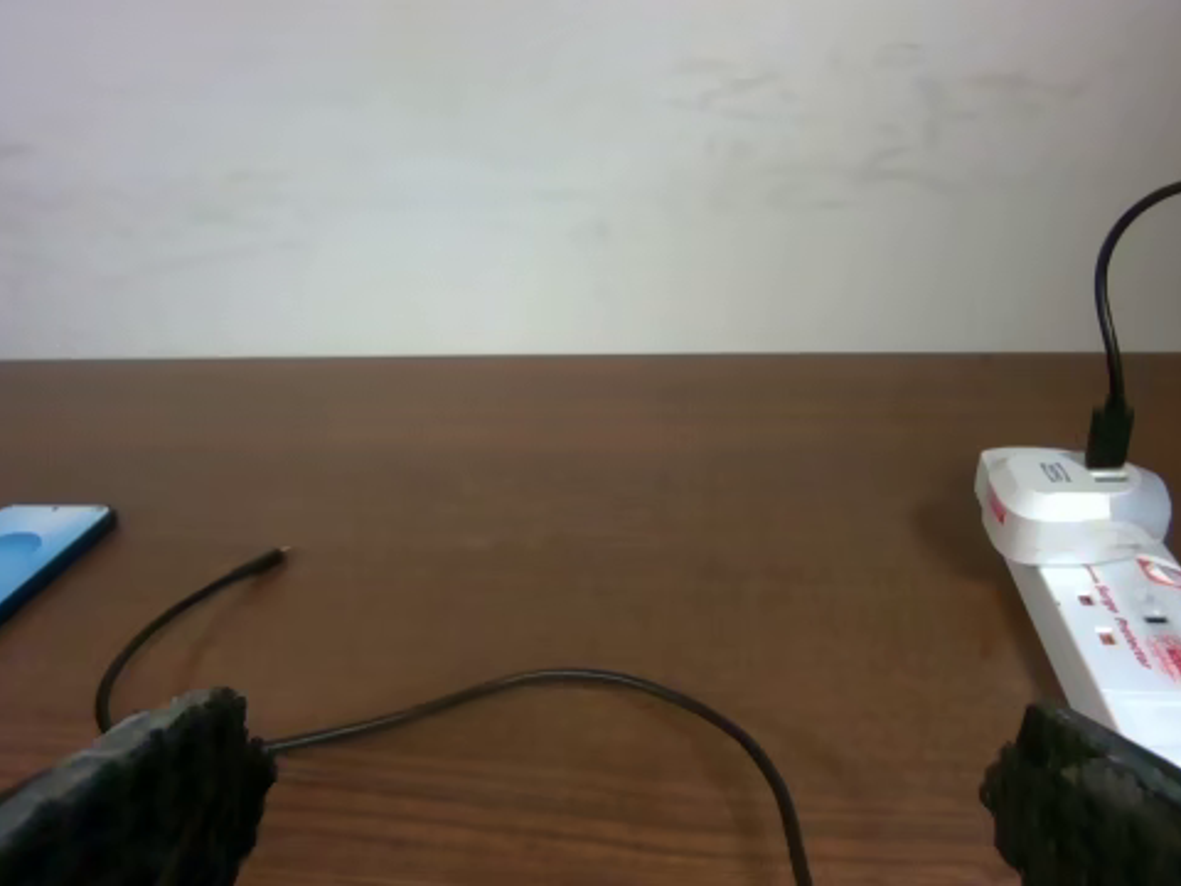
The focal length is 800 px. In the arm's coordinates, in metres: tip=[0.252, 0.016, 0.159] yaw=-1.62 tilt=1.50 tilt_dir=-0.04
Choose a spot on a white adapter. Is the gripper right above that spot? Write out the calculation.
White adapter: pixel (1160, 675)
Where the gripper would land: below the image
Gap right in the image ~ 0.180 m
Gap up in the image ~ 0.146 m
Image right, in the arm's axes = (cos(yaw), sin(yaw)) = (cos(-1.62), sin(-1.62)) = (-0.049, -0.999)
Image up, in the arm's axes = (-sin(yaw), cos(yaw)) = (0.999, -0.049)
Move = gap right * image right + gap up * image up = 0.180 * (-0.049, -0.999) + 0.146 * (0.999, -0.049) = (0.137, -0.187) m
New position = tip + move = (0.252, 0.016) + (0.137, -0.187) = (0.389, -0.171) m
Length of the move = sqrt(0.137**2 + (-0.187)**2) = 0.232 m
Lined up (within 0.02 m)? 0.232 >= 0.02, so no
